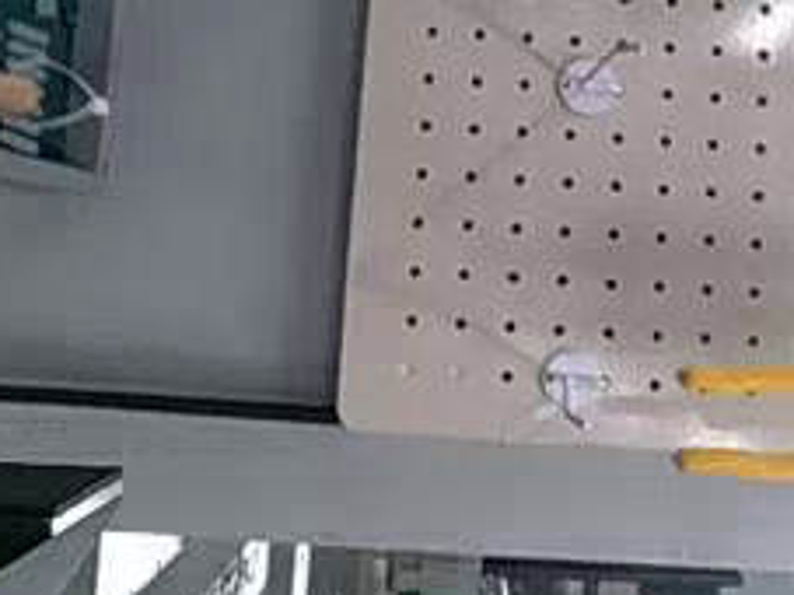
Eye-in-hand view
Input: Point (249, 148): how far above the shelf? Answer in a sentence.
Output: It's 0.0 cm up.
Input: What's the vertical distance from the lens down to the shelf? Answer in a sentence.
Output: It's 47.7 cm up.
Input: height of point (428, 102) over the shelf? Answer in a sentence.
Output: It's 2.9 cm up.
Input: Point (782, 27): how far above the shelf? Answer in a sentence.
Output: Its height is 2.8 cm.
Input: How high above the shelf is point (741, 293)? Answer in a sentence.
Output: Its height is 2.6 cm.
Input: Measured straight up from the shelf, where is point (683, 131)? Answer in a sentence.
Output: It's 2.8 cm up.
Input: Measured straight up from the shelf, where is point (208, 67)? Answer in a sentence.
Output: It's 0.0 cm up.
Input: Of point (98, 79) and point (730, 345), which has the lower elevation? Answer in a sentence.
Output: Point (730, 345) is lower.
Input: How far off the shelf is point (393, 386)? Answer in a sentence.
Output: Its height is 2.8 cm.
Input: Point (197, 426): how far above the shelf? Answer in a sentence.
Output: Its height is 2.2 cm.
